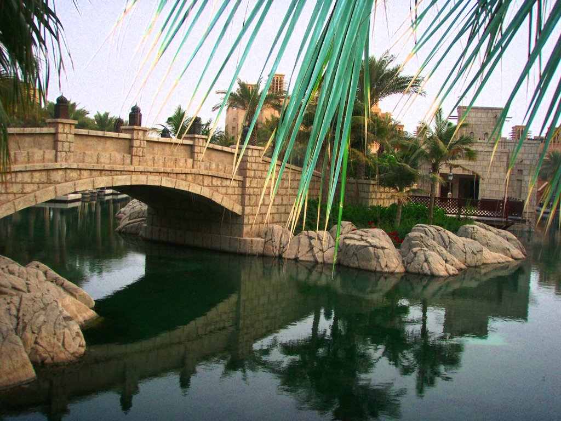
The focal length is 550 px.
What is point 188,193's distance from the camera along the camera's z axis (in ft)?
56.9

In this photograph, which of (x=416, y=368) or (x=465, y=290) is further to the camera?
(x=465, y=290)

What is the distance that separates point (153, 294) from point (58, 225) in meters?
13.0

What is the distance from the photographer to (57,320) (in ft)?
27.5

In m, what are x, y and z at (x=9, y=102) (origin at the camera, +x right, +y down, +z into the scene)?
(-2.43, -0.96, 4.93)

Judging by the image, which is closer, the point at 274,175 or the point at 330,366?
the point at 274,175

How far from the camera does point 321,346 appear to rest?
9.88 meters

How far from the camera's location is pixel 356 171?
2291 cm

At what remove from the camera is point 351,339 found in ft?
33.7

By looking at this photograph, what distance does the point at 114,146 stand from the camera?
1450 cm

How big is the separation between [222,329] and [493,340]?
524cm

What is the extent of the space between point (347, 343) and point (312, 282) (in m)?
5.06

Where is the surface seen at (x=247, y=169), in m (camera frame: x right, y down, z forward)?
(-1.08, -1.33, 17.91)

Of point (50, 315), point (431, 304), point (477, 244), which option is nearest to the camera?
point (50, 315)

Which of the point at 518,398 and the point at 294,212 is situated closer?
the point at 294,212

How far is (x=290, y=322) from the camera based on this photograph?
11.6m

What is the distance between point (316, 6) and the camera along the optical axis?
938 mm

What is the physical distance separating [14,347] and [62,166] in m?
6.47

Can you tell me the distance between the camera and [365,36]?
96 centimetres

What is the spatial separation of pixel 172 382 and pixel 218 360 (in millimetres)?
1129

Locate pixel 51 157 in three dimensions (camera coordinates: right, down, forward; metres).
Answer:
(-5.35, -1.24, 12.88)

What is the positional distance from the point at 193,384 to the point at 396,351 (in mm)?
3726

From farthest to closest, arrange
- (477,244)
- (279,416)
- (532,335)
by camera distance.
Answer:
(477,244), (532,335), (279,416)
